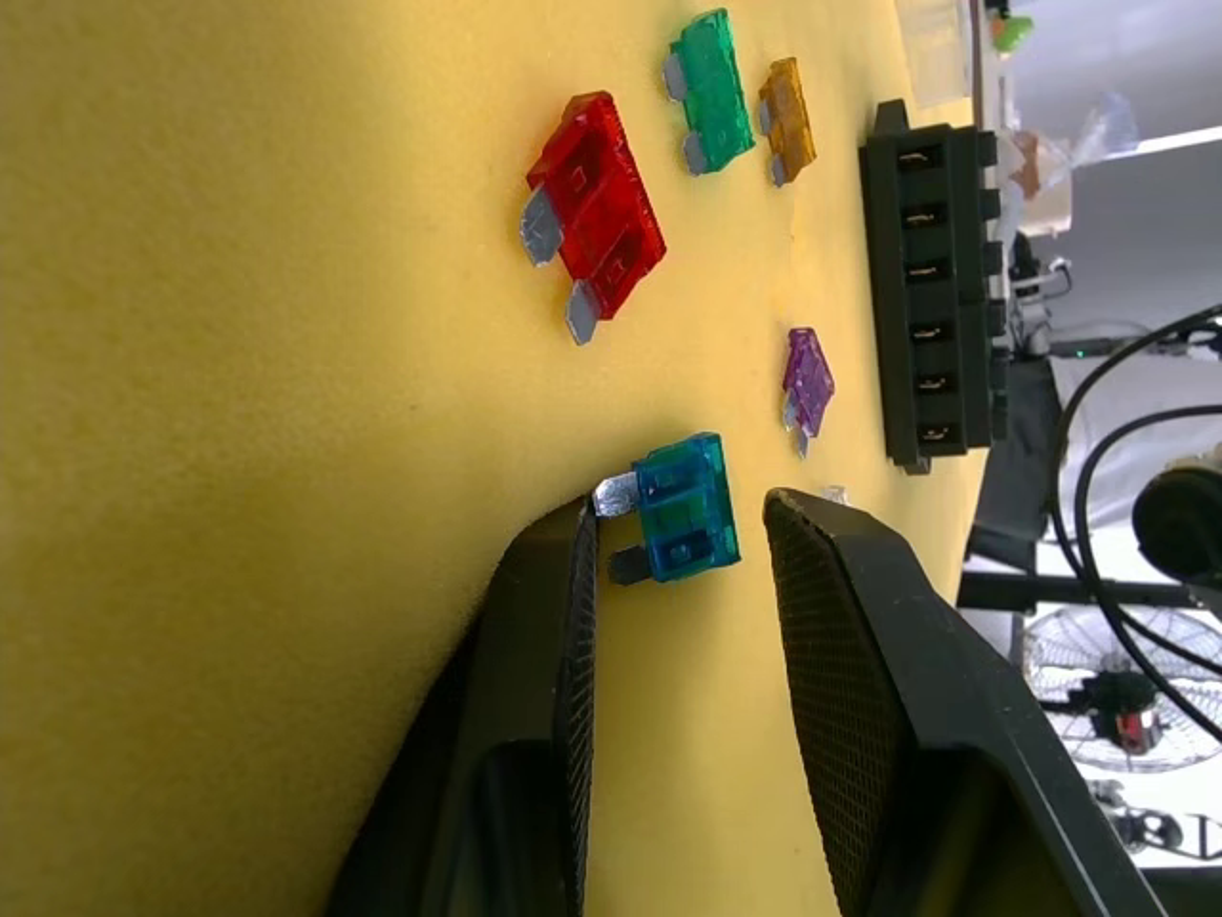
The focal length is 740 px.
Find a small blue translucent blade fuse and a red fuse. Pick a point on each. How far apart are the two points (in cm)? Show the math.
Small blue translucent blade fuse: pixel (682, 505), depth ≈ 9.0 cm
Red fuse: pixel (596, 199), depth ≈ 8.3 cm
Difference in the image plane ≈ 3.6 cm
Depth difference = 9.0 - 8.3 = 0.7 cm
Straight-line distance = sqrt(difference in the image plane^2 + depth difference^2) = sqrt(3.6^2 + 0.7^2) = 3.7 cm
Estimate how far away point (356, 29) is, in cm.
6.1
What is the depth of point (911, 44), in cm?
29.2
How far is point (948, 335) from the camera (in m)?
0.218
